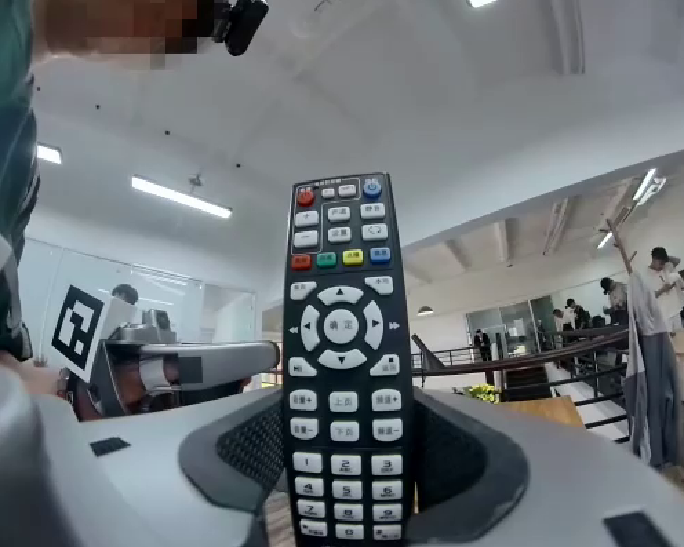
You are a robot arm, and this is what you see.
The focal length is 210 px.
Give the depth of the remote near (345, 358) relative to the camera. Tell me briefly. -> Maybe 0.09m.
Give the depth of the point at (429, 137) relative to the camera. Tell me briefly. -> Maybe 2.11m.
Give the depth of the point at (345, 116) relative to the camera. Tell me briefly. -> Maybe 2.28m.
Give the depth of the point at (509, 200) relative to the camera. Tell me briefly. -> Maybe 1.41m.
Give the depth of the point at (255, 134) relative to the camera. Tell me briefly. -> Maybe 2.38m.
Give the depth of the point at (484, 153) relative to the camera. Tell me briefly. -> Maybe 1.63m.
